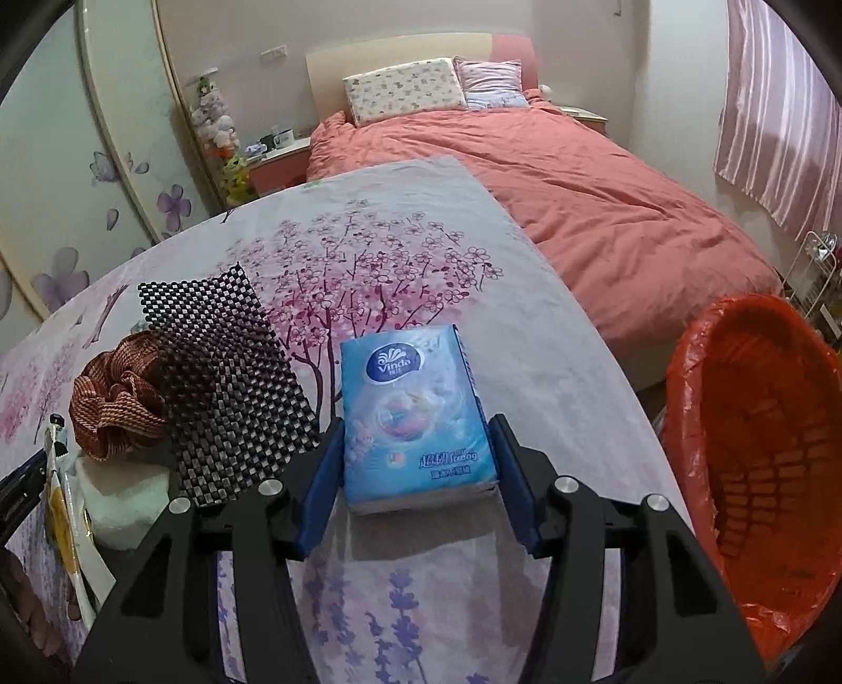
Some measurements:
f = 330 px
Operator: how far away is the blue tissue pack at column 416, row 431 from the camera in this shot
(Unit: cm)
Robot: Roughly 10.6 centimeters.
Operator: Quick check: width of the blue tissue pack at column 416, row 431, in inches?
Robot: I'd estimate 1.9 inches.
